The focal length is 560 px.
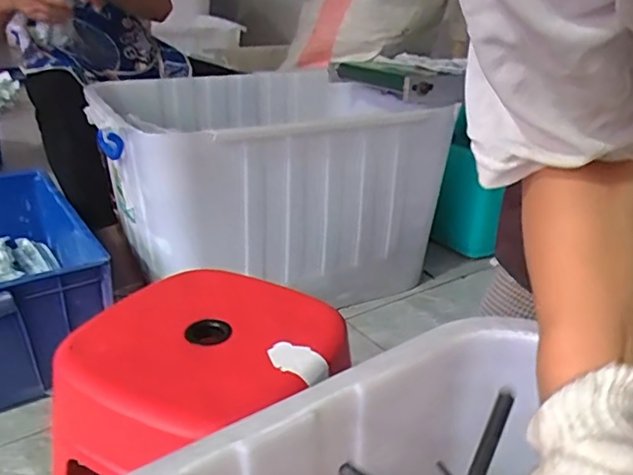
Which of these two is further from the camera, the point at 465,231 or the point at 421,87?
the point at 465,231

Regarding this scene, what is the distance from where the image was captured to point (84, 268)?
2.883ft

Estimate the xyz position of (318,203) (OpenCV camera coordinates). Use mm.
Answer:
(4, -62, 1038)

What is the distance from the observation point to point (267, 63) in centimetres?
188.7

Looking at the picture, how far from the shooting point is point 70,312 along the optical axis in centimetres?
88.8

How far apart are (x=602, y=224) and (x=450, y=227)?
110.0 cm

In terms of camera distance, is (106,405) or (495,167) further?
(106,405)

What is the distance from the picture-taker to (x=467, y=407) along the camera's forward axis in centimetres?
40.9

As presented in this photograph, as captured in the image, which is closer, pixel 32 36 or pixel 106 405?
pixel 106 405

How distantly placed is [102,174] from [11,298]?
545 millimetres

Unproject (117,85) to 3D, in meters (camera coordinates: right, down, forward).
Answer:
(-0.432, -0.330, 1.220)

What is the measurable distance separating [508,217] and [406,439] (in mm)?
204

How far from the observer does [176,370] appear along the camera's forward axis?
0.524 metres

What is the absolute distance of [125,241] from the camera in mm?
1153

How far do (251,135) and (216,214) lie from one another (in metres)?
0.158

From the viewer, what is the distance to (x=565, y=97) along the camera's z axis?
0.979ft

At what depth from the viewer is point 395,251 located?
1.191 meters

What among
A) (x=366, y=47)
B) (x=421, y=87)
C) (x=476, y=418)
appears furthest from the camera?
(x=366, y=47)

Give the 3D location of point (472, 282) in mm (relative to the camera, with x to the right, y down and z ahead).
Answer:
(373, 106, 1340)

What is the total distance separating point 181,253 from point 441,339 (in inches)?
27.70

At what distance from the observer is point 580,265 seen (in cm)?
31.0

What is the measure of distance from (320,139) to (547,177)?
2.282 feet

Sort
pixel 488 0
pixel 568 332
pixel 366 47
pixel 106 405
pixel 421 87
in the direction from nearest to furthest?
pixel 488 0 → pixel 568 332 → pixel 106 405 → pixel 421 87 → pixel 366 47
